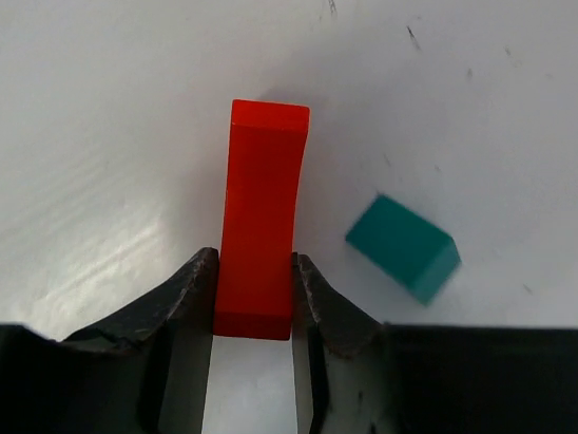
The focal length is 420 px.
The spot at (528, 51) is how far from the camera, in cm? 18.5 cm.
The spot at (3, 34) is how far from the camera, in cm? 15.2 cm.
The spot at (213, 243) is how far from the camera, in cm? 17.1 cm.
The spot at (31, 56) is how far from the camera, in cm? 15.4 cm.
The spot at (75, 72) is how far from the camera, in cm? 15.7 cm.
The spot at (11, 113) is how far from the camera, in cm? 15.5 cm.
